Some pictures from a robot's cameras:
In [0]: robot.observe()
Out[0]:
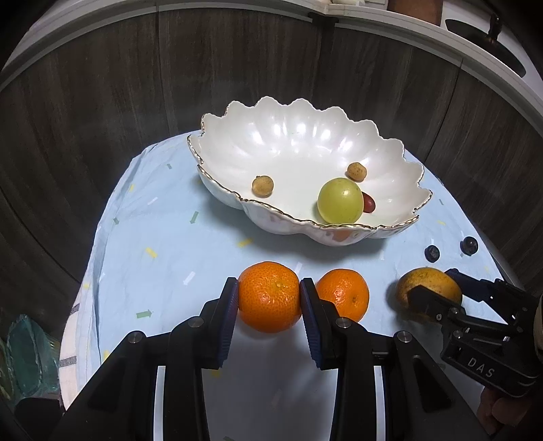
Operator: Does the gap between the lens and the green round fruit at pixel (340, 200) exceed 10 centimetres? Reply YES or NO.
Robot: YES.
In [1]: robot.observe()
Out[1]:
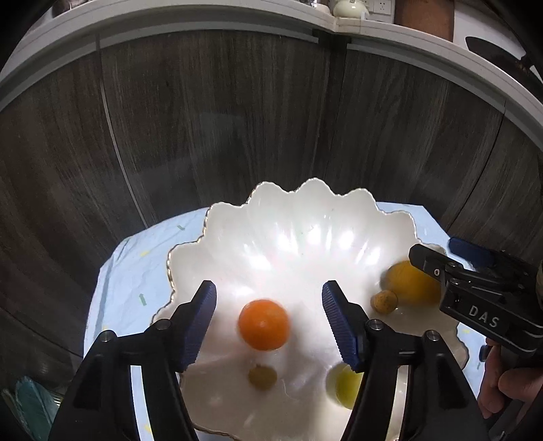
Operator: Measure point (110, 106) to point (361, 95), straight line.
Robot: About 44.8 centimetres.
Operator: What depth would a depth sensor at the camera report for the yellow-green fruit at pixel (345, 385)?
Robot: About 11.9 centimetres.
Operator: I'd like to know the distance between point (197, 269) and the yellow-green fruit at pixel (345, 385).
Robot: About 15.6 centimetres.
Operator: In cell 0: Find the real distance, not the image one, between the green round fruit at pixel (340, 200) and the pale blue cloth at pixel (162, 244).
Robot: About 17.4 centimetres.
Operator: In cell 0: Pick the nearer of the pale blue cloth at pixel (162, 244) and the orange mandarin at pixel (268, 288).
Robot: The orange mandarin.
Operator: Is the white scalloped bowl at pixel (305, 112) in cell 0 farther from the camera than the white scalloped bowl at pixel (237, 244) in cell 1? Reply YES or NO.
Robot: YES.
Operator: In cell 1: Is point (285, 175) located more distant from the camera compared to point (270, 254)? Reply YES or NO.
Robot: YES.
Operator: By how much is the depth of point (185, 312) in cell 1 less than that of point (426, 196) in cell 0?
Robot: 8.6 centimetres.
